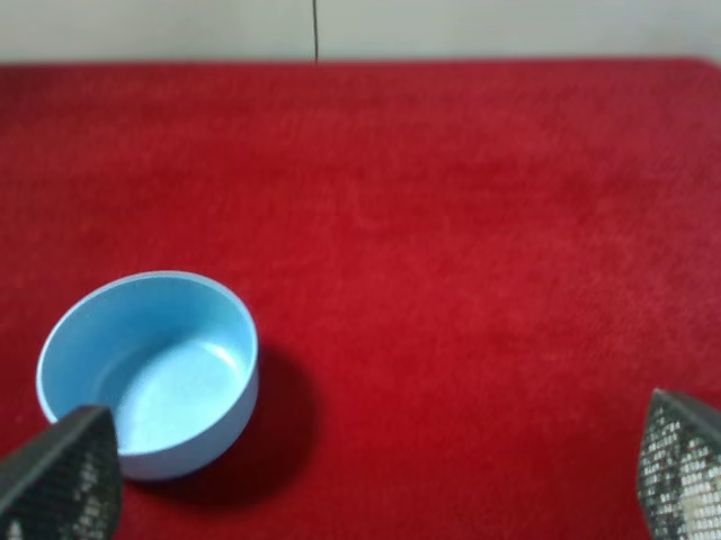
Question: How far away from the viewer does the surface at x=118, y=479 sit? Tell me briefly.
Answer: Approximately 11.9 centimetres.

Question: What's the range from the camera to the surface at x=47, y=434? Tell me briefly.
Answer: About 10.3 centimetres from the camera.

Question: Please estimate how far the surface at x=118, y=479 lies from the surface at x=190, y=325. Tell me briefly.
Answer: Close to 31.6 centimetres.

Question: Judging from the image, how far is the surface at x=545, y=25 from the surface at x=344, y=384? Tell me briefly.
Answer: About 41.7 centimetres, straight-line.

Question: Along the viewing direction, how far away is the surface at x=545, y=25? Tell me briefly.
Answer: 64.2 centimetres, roughly.

Question: Find the distance between the surface at x=357, y=458 and the camera. Tell me briefly.
Answer: The depth is 39.1 centimetres.

Question: what depth is the surface at x=611, y=352 at
Tell me briefly.
Answer: Close to 44.1 centimetres.

Question: depth of the surface at x=344, y=384
Tell me briefly.
Answer: About 42.1 centimetres.

